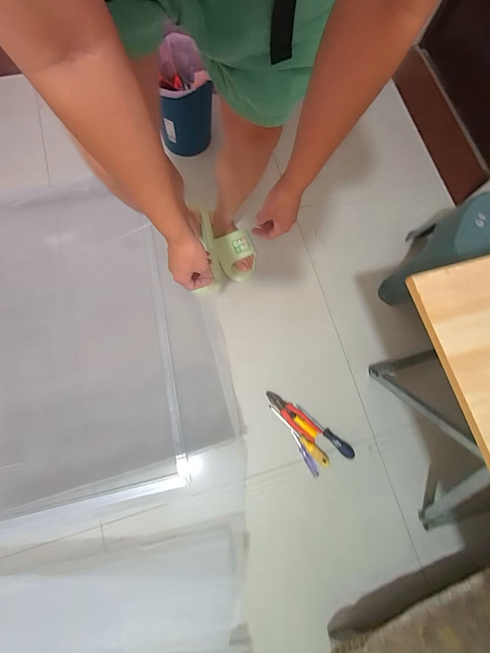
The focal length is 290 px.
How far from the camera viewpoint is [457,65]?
54.11 inches

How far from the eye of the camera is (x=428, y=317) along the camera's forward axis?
0.40 metres

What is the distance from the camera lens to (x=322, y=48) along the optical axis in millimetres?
300

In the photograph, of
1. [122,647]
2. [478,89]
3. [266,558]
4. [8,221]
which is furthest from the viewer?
[478,89]

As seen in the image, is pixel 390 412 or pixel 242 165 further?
pixel 390 412

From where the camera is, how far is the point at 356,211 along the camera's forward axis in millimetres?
1046

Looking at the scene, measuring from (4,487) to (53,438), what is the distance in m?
0.15

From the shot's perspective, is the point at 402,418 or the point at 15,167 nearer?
the point at 402,418

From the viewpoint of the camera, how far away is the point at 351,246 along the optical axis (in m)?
1.03

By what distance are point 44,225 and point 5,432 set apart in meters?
0.68

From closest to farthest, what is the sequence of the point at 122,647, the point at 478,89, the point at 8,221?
the point at 122,647 < the point at 8,221 < the point at 478,89

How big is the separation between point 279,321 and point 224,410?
13.35 inches

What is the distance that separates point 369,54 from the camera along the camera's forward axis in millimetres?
269

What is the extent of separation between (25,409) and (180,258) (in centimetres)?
77.6

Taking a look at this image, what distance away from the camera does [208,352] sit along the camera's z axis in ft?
2.92

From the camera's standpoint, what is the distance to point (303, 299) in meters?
0.98

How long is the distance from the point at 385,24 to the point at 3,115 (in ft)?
4.56

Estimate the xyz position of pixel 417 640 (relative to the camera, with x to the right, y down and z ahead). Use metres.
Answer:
(0.374, 0.680, 0.620)

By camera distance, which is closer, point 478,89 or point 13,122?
point 13,122

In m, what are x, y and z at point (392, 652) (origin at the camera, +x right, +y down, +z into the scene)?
(0.312, 0.691, 0.606)

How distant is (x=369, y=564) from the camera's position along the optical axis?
0.81m

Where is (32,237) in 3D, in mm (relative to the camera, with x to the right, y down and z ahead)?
(-721, -302, 974)

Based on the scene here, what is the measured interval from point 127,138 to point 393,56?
0.26 m
